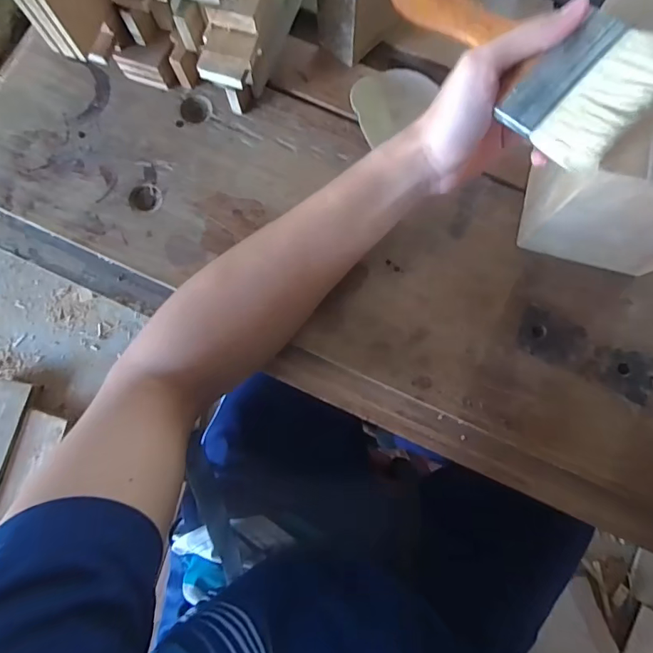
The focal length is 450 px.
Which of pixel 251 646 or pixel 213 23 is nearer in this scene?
pixel 251 646

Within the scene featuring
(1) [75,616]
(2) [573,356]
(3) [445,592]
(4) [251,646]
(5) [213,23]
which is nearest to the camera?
(1) [75,616]

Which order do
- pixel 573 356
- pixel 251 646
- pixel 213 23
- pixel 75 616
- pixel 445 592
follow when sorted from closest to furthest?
1. pixel 75 616
2. pixel 251 646
3. pixel 213 23
4. pixel 573 356
5. pixel 445 592

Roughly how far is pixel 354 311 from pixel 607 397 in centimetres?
21.4

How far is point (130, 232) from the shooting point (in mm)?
383

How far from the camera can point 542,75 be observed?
0.244m

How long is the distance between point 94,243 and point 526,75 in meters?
0.353

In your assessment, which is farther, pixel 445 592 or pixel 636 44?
pixel 445 592

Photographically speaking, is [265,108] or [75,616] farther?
[265,108]

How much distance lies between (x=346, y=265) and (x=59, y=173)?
0.272 m

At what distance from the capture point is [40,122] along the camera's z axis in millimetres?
392

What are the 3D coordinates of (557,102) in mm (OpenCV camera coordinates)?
(130, -127, 239)

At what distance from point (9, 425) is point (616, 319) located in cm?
141.1

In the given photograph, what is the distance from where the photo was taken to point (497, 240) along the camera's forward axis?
37.5 cm

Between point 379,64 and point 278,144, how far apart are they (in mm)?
136

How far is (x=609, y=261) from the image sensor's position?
35.8 centimetres

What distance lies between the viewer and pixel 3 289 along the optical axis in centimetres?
131.5

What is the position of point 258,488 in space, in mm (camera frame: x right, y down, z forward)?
(-72, 168, 498)

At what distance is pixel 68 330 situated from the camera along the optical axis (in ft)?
4.286

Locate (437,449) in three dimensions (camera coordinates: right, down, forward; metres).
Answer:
(0.092, 0.098, 0.379)

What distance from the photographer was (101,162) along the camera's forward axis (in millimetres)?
391

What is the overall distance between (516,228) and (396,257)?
0.350 feet

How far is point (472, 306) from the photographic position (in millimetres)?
370
